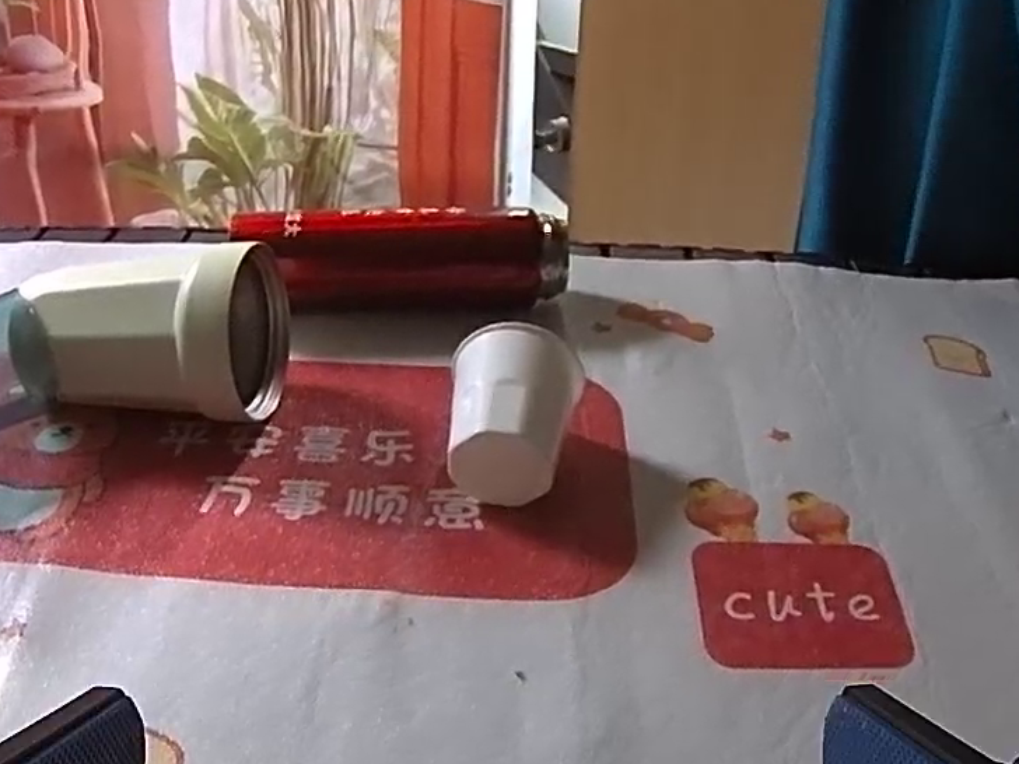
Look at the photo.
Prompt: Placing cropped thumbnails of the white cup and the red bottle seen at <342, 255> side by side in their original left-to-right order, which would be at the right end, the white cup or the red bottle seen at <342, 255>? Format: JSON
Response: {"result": "the white cup"}

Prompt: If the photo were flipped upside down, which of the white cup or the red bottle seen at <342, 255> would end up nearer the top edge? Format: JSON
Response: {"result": "the white cup"}

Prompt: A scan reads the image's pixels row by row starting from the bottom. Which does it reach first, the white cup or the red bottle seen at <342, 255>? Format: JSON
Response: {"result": "the white cup"}

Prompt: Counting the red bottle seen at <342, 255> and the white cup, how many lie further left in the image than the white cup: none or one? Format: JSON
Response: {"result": "one"}

